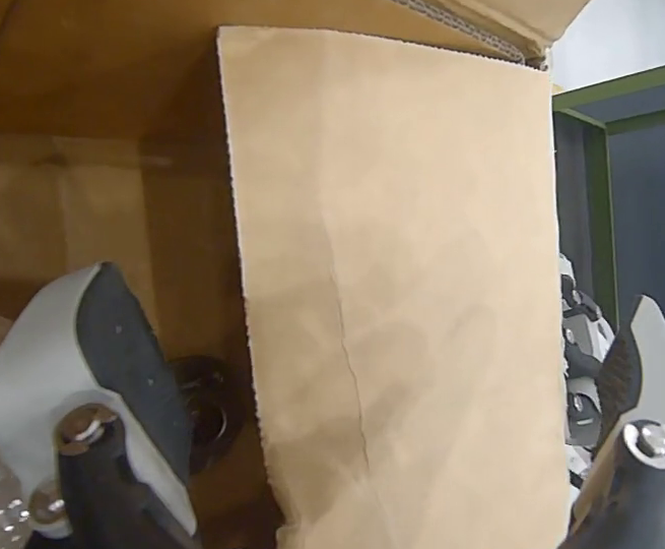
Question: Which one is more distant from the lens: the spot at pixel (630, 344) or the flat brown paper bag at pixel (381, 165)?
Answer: flat brown paper bag at pixel (381, 165)

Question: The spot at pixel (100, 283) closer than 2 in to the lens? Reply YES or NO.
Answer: NO

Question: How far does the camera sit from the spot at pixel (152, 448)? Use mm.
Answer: 89

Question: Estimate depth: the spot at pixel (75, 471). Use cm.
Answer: 7.6

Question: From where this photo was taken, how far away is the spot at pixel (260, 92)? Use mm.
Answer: 144

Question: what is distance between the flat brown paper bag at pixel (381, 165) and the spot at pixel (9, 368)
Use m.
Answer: 0.113

